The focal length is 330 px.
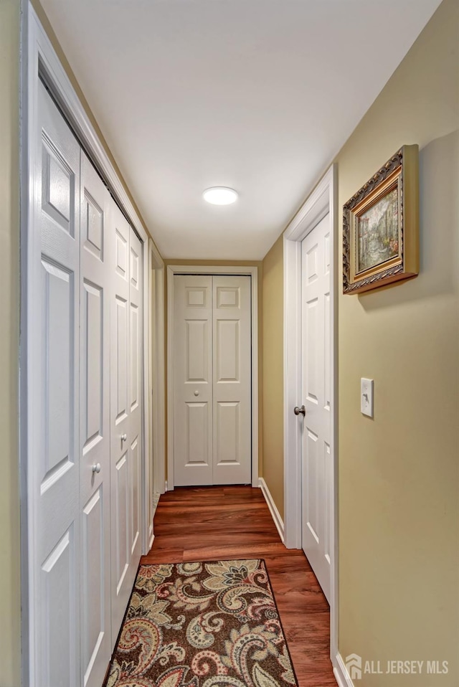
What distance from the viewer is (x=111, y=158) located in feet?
4.65

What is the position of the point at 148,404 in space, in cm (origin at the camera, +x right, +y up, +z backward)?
(-57, -42, -229)

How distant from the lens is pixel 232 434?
3.38 m

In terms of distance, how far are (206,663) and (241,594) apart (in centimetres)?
45

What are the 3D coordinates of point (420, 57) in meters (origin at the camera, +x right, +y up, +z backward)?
(0.51, 0.77, -0.88)

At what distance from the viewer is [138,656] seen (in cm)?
148

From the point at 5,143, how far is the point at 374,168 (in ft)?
3.55

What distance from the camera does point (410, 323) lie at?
946mm

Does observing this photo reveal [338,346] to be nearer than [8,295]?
No

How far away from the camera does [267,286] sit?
303 centimetres

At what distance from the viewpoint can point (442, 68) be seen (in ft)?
2.63

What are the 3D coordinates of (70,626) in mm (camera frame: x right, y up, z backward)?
(-487, -868, -1006)

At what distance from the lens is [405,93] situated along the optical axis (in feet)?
3.14

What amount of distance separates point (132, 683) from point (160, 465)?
5.84 ft

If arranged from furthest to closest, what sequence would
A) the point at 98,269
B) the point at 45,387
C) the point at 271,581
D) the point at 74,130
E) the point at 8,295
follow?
the point at 271,581
the point at 98,269
the point at 74,130
the point at 45,387
the point at 8,295

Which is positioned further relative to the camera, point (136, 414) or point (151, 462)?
point (151, 462)

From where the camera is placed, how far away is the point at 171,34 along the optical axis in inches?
34.2

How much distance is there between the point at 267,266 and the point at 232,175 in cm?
152

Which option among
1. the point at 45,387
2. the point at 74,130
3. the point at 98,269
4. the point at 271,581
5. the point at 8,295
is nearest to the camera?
the point at 8,295

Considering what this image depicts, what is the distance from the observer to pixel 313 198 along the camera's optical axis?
1718 millimetres

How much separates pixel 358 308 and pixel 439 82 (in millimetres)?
690

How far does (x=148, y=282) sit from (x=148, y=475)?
1.34 m

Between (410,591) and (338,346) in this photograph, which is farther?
(338,346)
